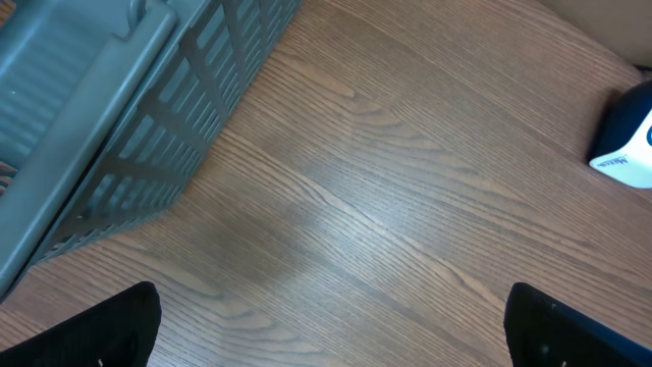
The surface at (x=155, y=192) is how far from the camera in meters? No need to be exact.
0.26
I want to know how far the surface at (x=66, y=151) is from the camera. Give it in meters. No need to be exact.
0.12
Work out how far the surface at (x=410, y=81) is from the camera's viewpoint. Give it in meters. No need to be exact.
0.42
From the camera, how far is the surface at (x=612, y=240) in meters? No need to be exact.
0.43
